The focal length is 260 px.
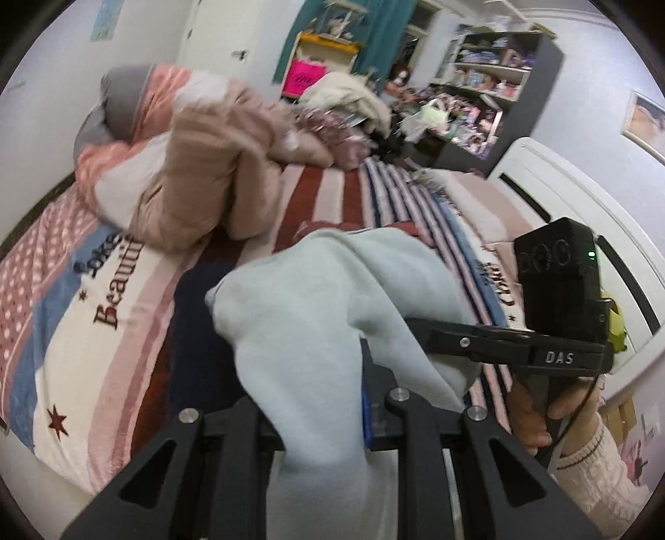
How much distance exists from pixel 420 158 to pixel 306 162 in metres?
1.103

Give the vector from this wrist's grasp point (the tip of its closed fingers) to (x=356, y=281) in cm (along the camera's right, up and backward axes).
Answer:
(1.4, 3.5, -0.9)

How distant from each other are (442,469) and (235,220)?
1.423ft

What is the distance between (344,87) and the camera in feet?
4.366

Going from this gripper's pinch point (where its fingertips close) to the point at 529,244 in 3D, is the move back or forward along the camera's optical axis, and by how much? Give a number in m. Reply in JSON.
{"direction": "forward", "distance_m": 0.038}

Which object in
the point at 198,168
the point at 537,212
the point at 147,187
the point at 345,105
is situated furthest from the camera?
the point at 345,105

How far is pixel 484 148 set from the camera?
138.5 cm

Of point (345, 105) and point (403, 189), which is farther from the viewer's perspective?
point (345, 105)

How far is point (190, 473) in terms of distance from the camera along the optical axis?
0.053m

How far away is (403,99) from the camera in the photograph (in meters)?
2.241

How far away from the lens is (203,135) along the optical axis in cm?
25.4

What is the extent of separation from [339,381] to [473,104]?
250.0 cm

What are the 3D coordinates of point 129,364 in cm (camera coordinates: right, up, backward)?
(-29.3, -12.1, -26.8)

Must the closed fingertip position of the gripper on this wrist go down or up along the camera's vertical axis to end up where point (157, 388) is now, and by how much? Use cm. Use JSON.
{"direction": "down", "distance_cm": 11.3}

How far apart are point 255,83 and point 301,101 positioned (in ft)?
4.242

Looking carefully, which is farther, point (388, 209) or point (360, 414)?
point (388, 209)

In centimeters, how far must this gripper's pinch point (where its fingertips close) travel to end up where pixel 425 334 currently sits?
5.6

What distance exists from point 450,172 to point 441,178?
156 mm

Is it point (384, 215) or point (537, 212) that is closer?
point (384, 215)

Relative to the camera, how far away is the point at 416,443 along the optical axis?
6.3 cm

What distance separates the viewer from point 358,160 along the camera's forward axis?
3.249 ft

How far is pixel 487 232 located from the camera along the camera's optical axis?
3.222 ft

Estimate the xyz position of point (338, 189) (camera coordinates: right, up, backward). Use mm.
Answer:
(24, 318, -842)

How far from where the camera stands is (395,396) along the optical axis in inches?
3.36

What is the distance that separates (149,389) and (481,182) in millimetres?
1727

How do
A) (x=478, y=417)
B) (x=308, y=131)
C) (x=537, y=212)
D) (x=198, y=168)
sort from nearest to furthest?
(x=478, y=417) → (x=198, y=168) → (x=308, y=131) → (x=537, y=212)

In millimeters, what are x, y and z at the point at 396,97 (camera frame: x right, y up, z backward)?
(736, 2098, -2292)
